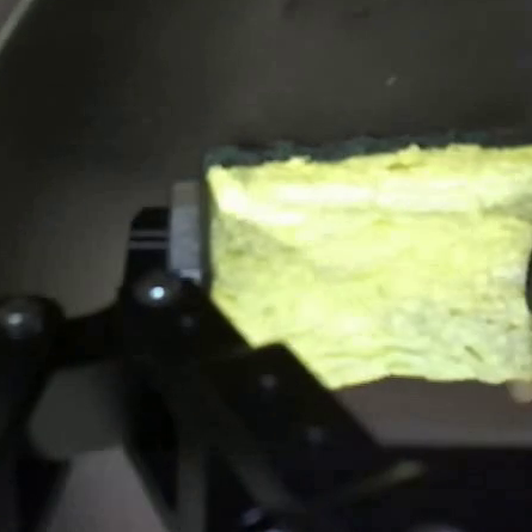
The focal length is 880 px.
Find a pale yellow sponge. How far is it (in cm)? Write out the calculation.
Location: (372, 246)
Edges: (386, 153), (394, 375)
Size in the image = sqrt((394 - 386)^2 + (375 - 153)^2) = 222 px
Physical size: about 4.1 cm
Distance = focal length * physical size / size in the image = 880 * 4.1 / 222 = 16.3 cm
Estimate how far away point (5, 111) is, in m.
0.152
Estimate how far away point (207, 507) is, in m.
0.103
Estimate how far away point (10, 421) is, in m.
0.096
